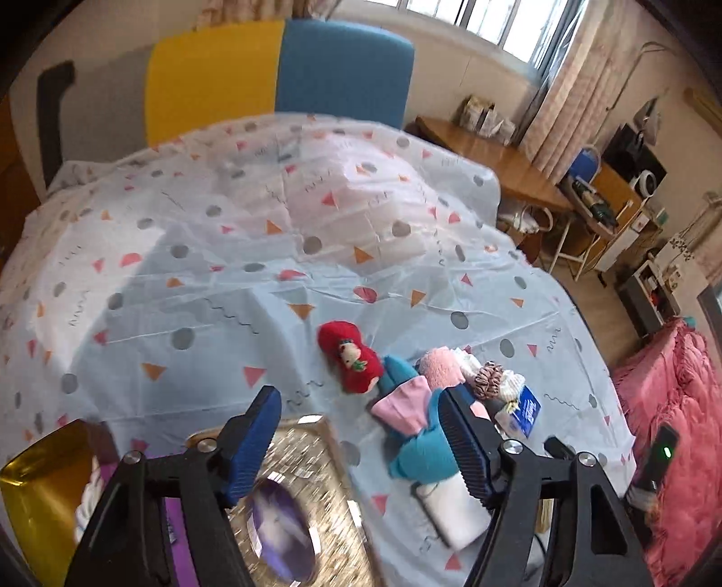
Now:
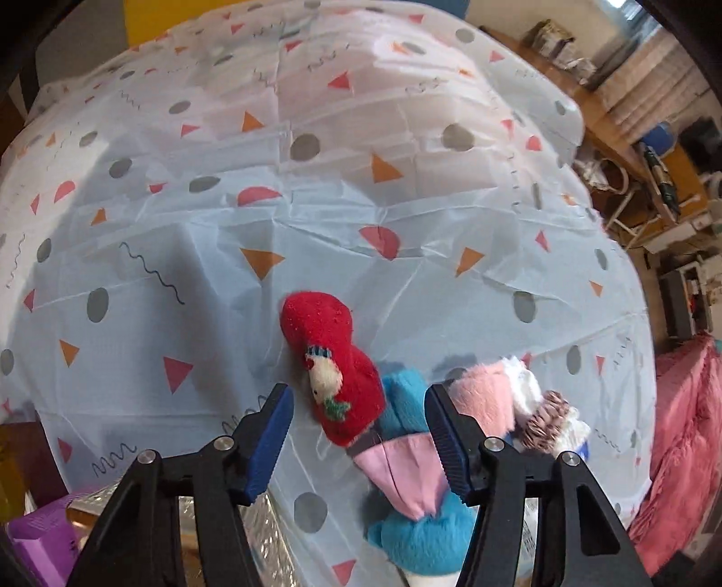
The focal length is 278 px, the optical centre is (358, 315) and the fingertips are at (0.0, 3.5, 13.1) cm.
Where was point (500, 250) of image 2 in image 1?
[435, 290]
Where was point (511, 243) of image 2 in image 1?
[442, 284]
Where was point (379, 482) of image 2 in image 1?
[390, 418]
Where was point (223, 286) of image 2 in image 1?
[282, 323]
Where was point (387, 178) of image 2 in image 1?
[364, 260]
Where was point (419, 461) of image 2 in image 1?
[409, 396]
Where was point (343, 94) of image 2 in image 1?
[331, 209]
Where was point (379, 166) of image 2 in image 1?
[359, 253]
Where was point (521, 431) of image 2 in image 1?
[472, 384]
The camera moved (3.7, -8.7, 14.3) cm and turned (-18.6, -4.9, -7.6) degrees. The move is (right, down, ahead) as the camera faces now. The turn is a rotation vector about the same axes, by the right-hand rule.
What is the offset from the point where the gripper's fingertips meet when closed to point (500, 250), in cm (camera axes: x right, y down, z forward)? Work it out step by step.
Same point in image 1: (435, 290)
Lens distortion: too large to triangulate
Estimated depth ≈ 21.5 cm
Right of the camera ≈ 12.4 cm
Down from the camera ≈ -5.7 cm
Offset = (right, down, depth) − fingertips = (12.4, -5.7, 21.5) − (0.0, 3.5, 13.1) = (12.4, -9.2, 8.4) cm
Is that point where the fingertips would close? no
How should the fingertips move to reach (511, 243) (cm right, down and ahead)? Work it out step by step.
Same point in image 1: (442, 284)
Lens distortion: too large to triangulate
Estimated depth ≈ 21.8 cm
Right of the camera ≈ 13.9 cm
Down from the camera ≈ -6.6 cm
Offset = (right, down, depth) − fingertips = (13.9, -6.6, 21.8) − (0.0, 3.5, 13.1) = (13.9, -10.1, 8.7) cm
Is that point where the fingertips would close? no
